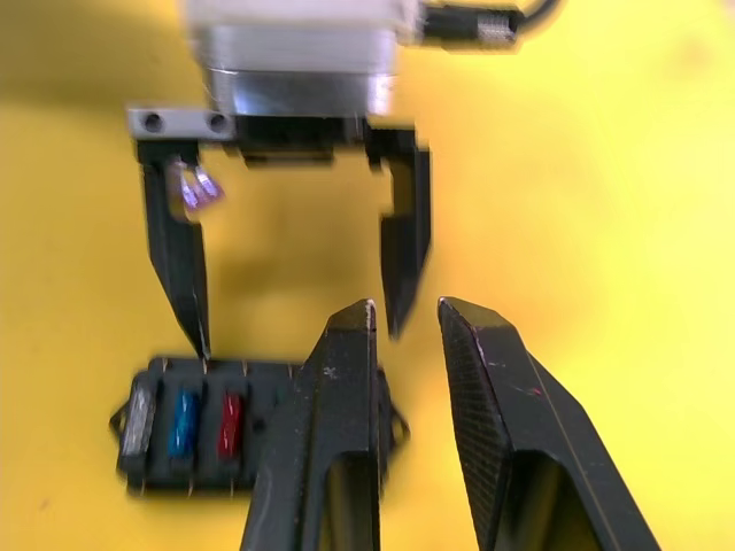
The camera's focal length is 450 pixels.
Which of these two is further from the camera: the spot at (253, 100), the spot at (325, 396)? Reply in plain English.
That would be the spot at (253, 100).
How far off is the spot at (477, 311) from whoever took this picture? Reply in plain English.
About 87 mm.
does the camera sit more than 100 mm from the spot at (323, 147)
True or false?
True.
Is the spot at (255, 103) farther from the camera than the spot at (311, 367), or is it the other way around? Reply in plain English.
The spot at (255, 103) is the more distant one.
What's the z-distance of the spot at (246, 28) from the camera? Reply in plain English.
Somewhere near 87 mm.
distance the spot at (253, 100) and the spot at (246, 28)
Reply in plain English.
I'd say 15 mm.
